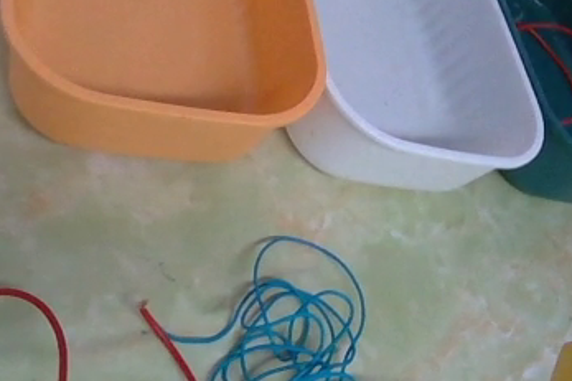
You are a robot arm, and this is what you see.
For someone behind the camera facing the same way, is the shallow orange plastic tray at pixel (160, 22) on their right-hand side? no
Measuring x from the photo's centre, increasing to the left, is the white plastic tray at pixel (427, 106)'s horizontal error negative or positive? negative
